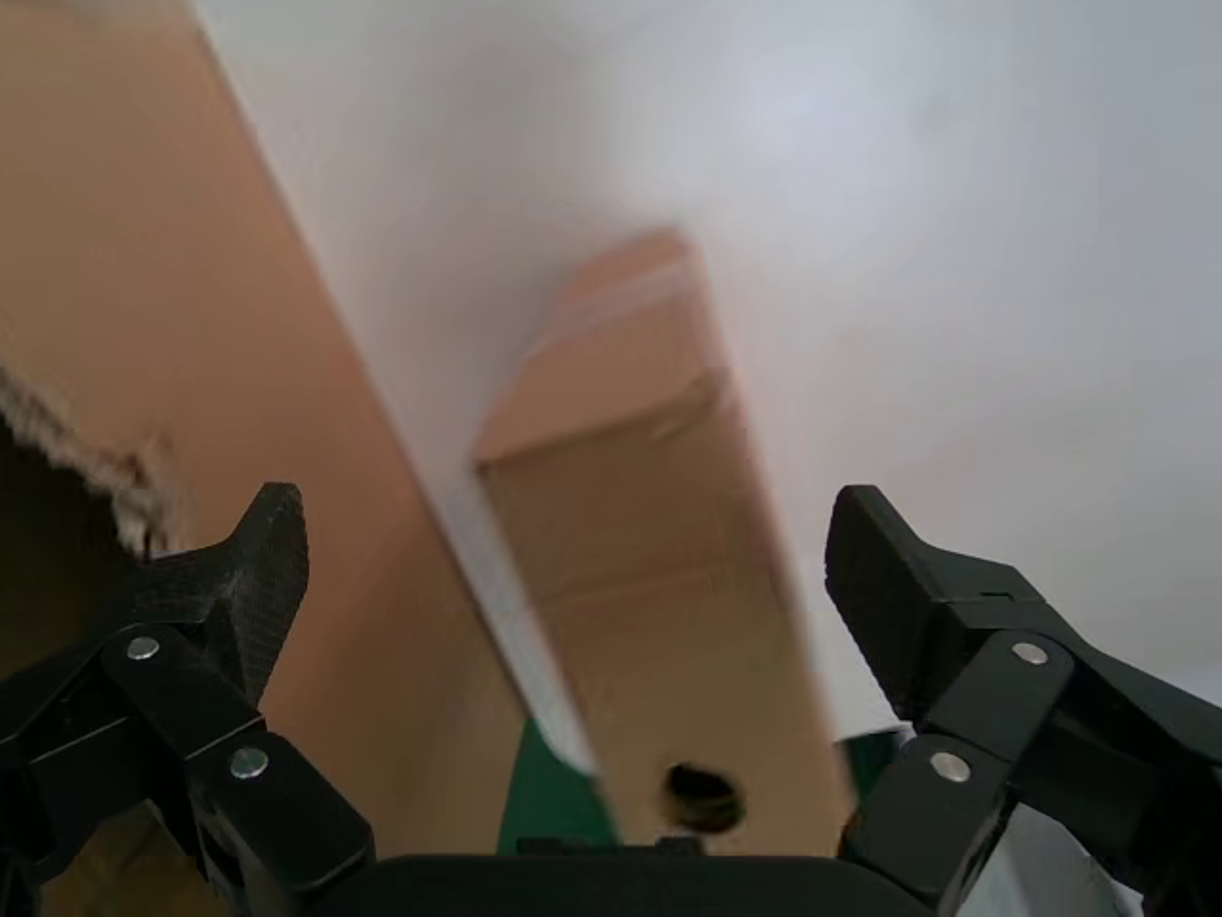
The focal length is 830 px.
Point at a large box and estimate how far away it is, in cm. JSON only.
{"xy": [615, 463], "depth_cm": 14.6}
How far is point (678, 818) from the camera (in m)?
0.185
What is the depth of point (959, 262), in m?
0.351
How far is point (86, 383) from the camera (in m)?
0.237
